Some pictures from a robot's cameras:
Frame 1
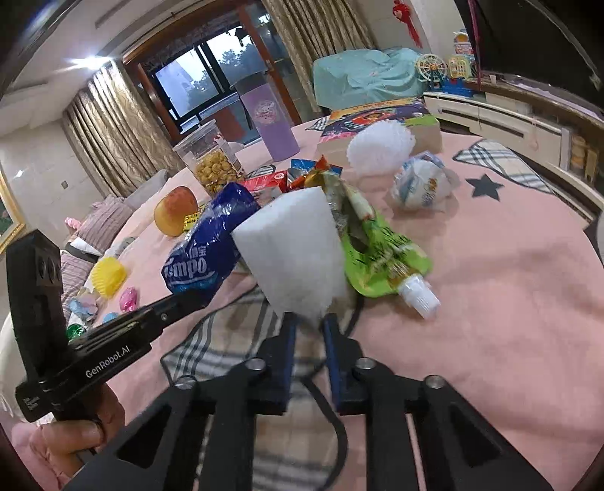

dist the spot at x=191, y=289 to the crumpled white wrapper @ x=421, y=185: 0.203 metres
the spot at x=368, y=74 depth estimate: 1.405 metres
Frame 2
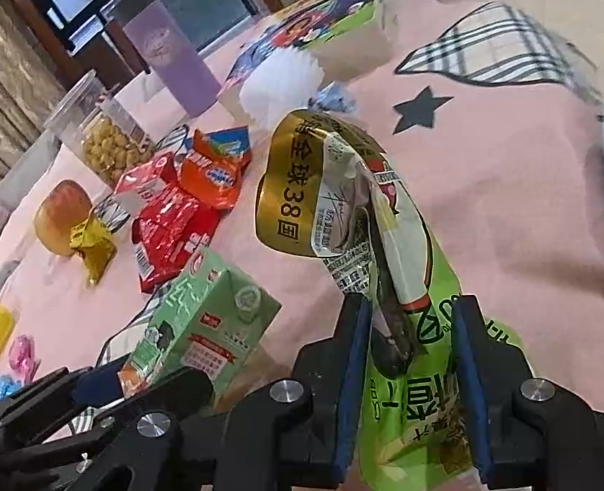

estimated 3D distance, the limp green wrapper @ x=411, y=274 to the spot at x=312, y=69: 0.263 metres
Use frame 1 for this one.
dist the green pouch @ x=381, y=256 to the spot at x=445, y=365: 0.081 metres
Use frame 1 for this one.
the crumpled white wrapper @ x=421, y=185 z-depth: 0.171 metres
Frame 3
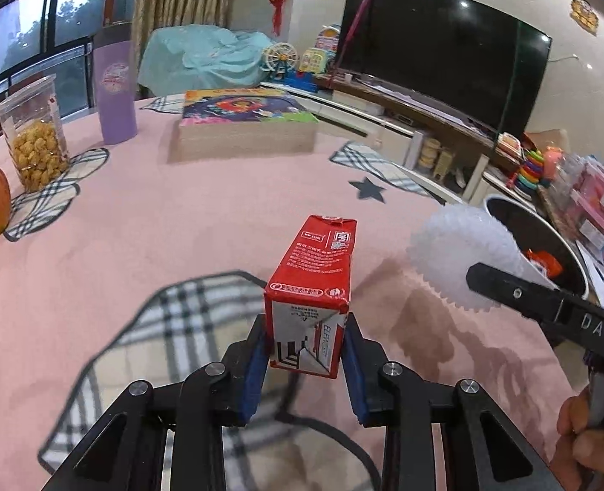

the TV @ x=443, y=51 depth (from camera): 0.942 metres
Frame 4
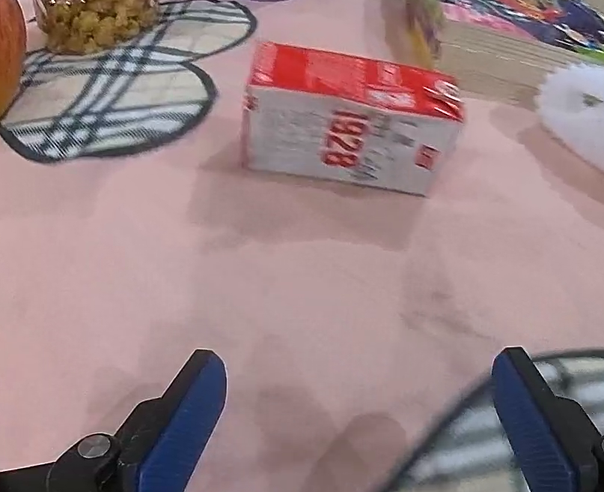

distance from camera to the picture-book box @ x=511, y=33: 0.240 metres
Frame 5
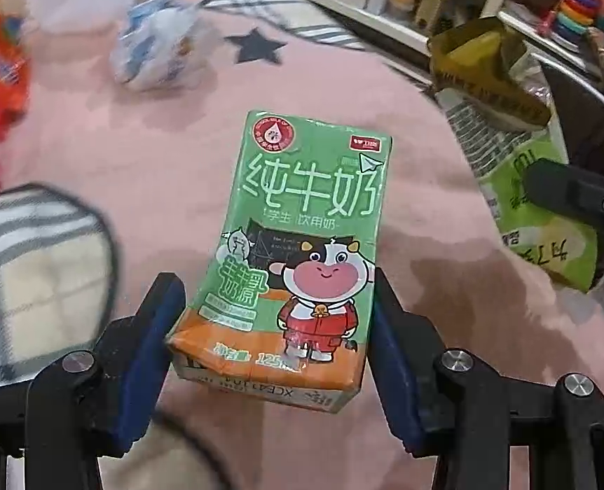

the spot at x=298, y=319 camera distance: 0.104 metres
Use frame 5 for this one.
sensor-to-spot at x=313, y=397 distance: 0.100 metres
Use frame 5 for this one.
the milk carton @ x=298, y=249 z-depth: 0.112 metres
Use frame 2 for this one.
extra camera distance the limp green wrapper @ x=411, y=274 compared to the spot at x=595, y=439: 0.051 metres
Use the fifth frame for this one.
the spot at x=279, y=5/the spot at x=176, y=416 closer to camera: the spot at x=176, y=416
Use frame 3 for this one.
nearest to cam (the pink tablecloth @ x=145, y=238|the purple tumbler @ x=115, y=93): the pink tablecloth
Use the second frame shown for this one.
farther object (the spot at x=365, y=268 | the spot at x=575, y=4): the spot at x=575, y=4
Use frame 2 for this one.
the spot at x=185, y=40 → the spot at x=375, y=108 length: 0.343 metres
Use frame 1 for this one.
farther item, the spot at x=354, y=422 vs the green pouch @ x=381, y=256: the green pouch @ x=381, y=256
